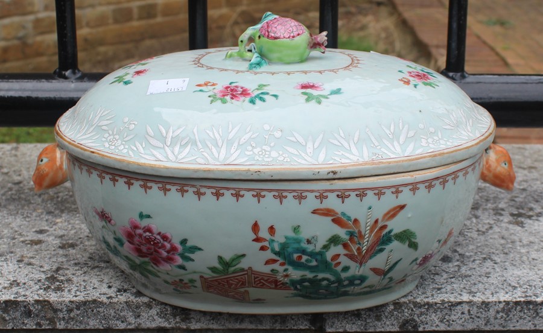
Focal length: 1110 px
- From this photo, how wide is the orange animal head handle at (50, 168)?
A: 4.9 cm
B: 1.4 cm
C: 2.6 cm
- C
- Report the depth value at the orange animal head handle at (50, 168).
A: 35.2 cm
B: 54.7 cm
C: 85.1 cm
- C
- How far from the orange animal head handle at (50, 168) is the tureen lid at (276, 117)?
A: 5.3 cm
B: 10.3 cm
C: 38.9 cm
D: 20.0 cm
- D
